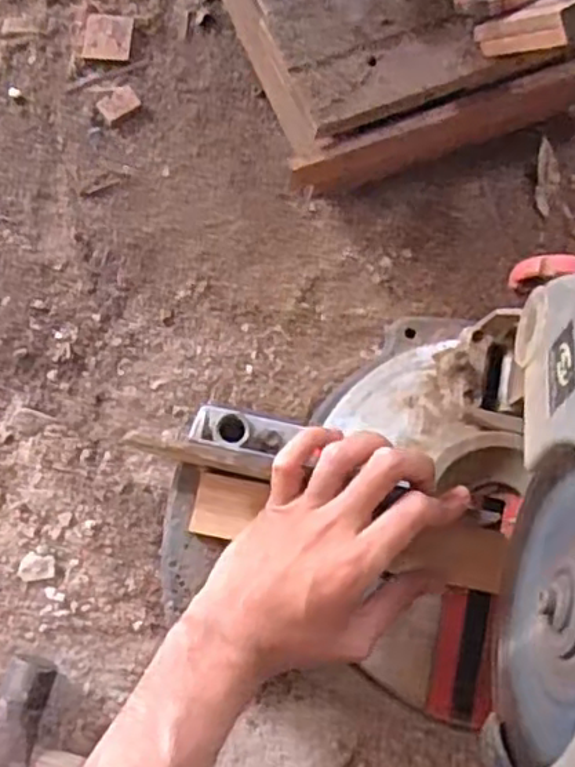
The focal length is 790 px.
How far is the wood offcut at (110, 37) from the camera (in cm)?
59.1
